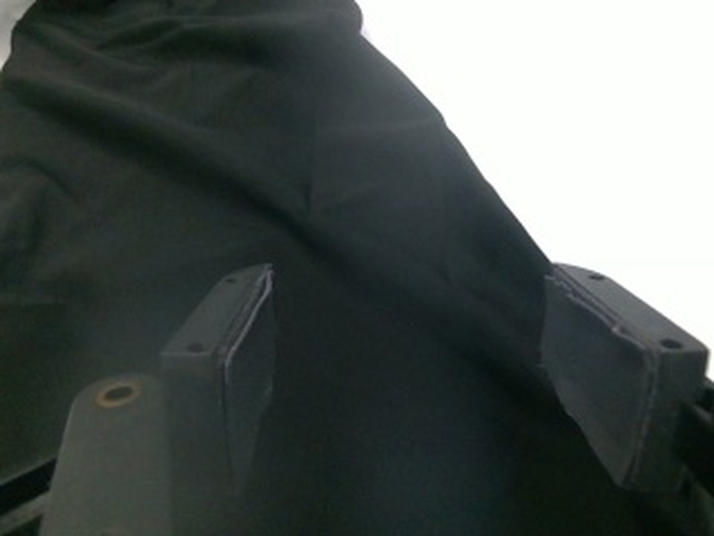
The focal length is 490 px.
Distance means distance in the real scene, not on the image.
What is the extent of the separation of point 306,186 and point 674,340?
0.455 feet

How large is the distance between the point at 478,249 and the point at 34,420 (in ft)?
0.483

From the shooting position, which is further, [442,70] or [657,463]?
[442,70]

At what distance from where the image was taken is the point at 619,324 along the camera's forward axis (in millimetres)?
75

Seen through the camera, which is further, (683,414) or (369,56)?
(369,56)

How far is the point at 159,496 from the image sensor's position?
0.165ft

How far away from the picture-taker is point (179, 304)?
168 millimetres

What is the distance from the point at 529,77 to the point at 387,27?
0.079 m

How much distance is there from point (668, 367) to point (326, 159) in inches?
5.77

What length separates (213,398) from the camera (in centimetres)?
6.6

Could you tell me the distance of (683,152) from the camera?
17.5 centimetres

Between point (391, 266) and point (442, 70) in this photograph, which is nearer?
point (391, 266)

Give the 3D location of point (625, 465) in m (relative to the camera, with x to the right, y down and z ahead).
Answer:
(0.040, 0.030, 0.072)

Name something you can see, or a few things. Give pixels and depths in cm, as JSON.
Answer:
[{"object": "cloth", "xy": [262, 168], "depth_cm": 19.1}]

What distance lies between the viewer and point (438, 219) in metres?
0.166

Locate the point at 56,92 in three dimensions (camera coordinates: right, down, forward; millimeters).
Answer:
(-145, -85, 235)

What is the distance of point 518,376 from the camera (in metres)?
0.119

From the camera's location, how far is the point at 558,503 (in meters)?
0.096
